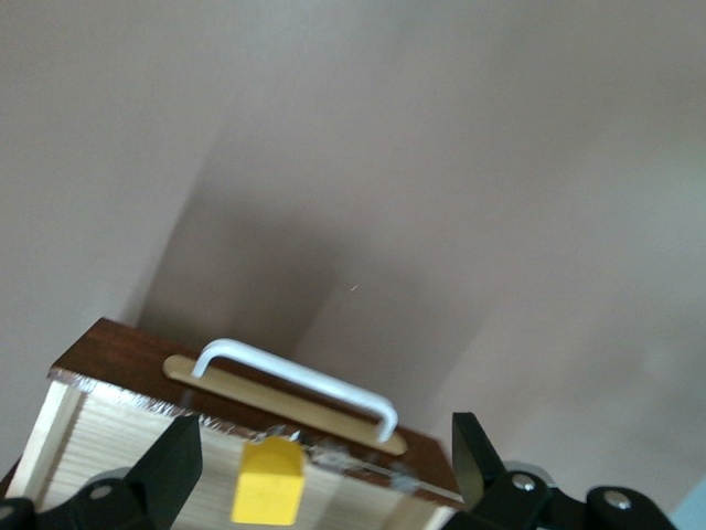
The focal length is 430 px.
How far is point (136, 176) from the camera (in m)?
0.398
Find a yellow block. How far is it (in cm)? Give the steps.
Position in the image: (270, 489)
Edges: (237, 476), (302, 488)
Size in pixels = √((302 - 237)² + (488 - 476)²) = 66 px
Physical size ≈ 5.1 cm
Depth = focal length × physical size / size in pixels = 430 × 5.1 / 66 = 33.2 cm
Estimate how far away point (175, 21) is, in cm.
36.0
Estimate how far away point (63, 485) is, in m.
0.352
